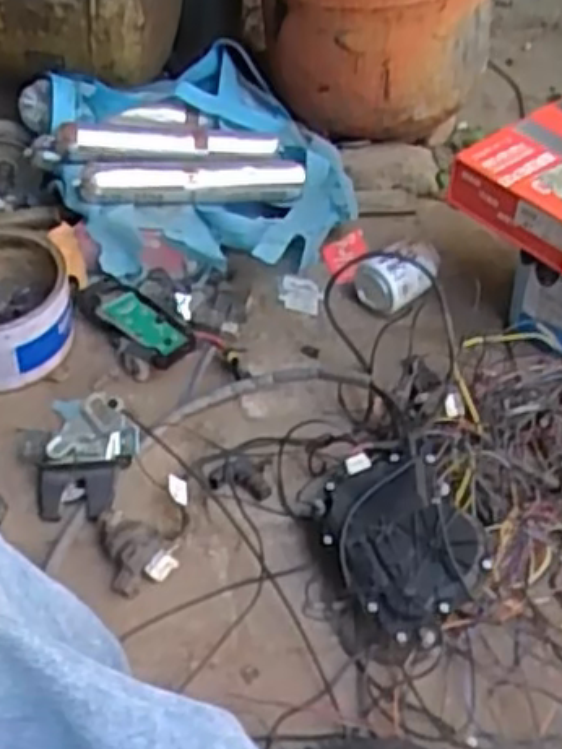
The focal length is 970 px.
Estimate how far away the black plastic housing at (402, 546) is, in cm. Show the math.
Endpoints: (336, 468), (456, 616)
True size ~ 15.9 cm
Size in pixels = sqrt((456 - 336)**2 + (616 - 468)**2) = 191 px
Distance from the camera = focal length * true size / size in pixels = 970 * 15.9 / 191 = 80.7 cm
